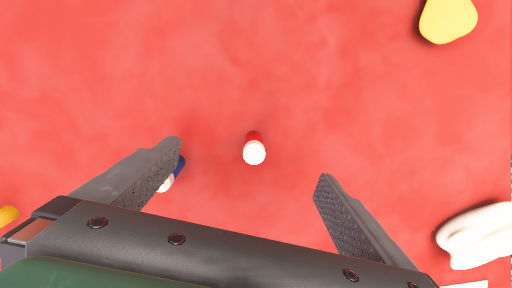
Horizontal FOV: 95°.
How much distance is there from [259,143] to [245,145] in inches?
0.48

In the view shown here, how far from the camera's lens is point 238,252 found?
0.065 metres

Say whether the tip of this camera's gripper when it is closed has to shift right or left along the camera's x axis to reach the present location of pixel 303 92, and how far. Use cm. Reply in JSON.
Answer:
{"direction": "right", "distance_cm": 5.2}

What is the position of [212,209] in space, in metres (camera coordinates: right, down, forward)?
(-0.049, 0.074, 0.267)

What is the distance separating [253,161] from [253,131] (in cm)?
5.1

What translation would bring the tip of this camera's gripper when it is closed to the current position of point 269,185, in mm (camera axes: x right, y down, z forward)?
(20, 26, 75)

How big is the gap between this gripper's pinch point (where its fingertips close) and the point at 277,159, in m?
0.072

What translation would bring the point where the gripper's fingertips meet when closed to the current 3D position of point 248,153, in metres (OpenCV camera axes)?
(-0.001, -0.012, 0.007)

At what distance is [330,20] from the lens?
0.703ft

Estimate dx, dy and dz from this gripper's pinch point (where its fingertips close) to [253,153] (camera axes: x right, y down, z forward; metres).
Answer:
(0.003, -0.012, 0.006)

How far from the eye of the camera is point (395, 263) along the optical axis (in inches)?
3.80

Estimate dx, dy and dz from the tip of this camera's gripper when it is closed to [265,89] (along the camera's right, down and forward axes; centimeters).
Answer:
(1.4, -7.3, 4.6)

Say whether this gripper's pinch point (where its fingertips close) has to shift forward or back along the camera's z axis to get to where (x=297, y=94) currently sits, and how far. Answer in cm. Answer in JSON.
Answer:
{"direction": "forward", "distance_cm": 4.8}

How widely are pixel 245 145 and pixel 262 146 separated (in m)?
0.015

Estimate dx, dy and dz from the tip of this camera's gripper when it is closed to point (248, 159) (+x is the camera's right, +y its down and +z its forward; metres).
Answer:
(-0.001, -0.007, 0.008)

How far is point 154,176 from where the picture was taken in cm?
13.1

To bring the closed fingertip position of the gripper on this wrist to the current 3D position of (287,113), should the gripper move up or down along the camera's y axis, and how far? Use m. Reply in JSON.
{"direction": "up", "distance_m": 0.051}

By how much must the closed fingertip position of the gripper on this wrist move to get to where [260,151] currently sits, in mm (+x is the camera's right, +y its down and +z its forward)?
(8, -14, 8)

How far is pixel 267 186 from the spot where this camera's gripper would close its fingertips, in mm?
82

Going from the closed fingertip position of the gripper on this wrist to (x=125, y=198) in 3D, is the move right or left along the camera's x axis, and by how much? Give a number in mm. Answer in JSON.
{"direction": "left", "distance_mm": 50}
